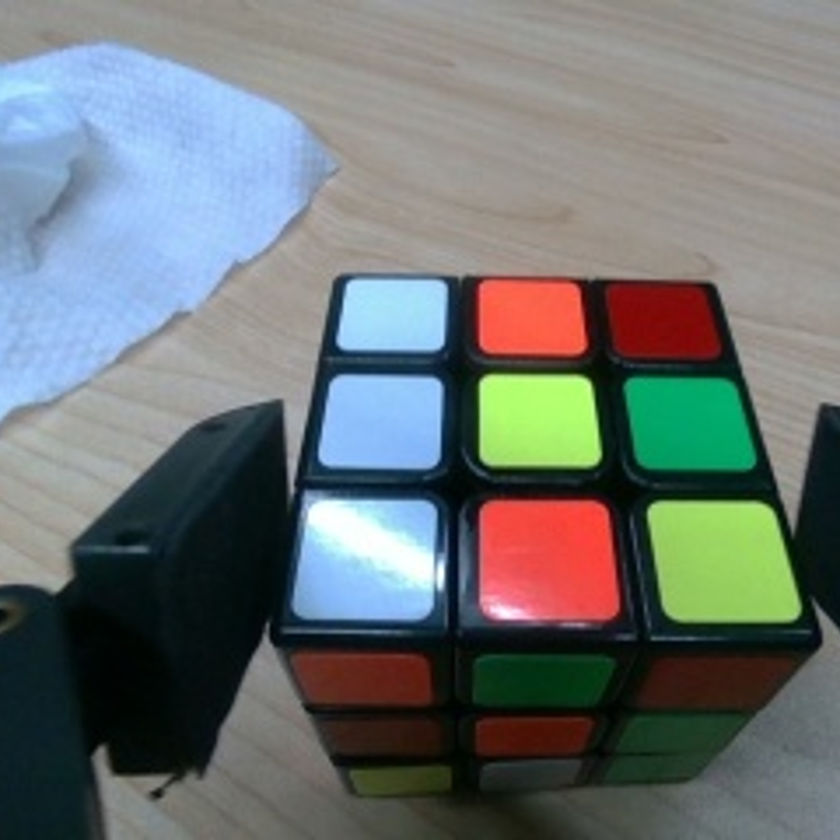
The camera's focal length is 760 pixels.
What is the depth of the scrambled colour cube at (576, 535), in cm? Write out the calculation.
Physical span ~ 4.9 cm
Edges: (295, 535), (785, 535)
Span in pixels = 785 - 295 = 490 px
Distance from the camera = focal length * physical span / span in pixels = 760 * 4.9 / 490 = 7.6 cm
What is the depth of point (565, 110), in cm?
25.0
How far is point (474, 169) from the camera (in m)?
0.227
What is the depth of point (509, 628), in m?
0.069
